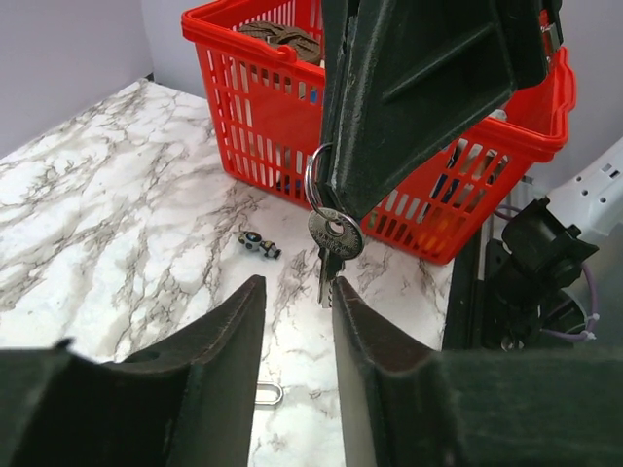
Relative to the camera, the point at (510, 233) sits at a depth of 45.9 cm.
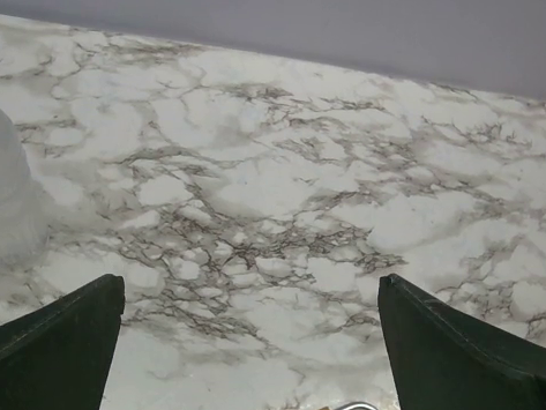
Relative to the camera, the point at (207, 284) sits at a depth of 45.4 cm.
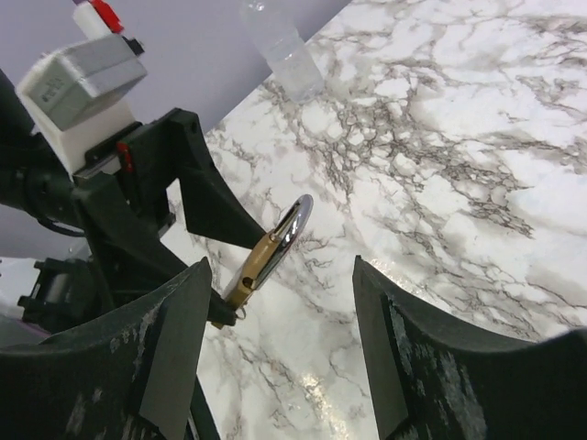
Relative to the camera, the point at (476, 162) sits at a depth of 40.5 cm.
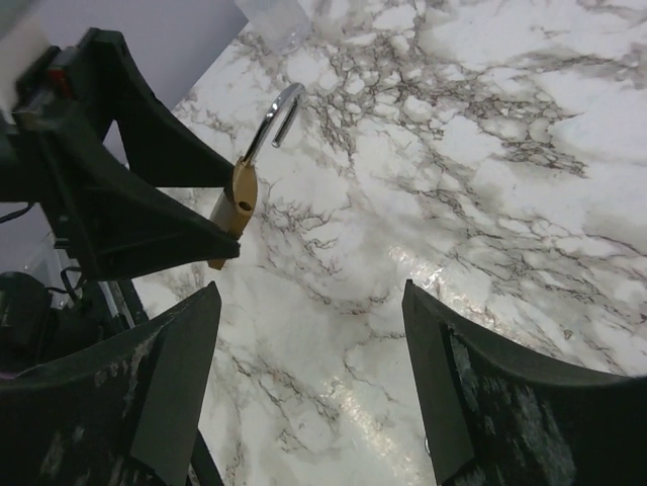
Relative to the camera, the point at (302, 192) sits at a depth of 42.2 cm.
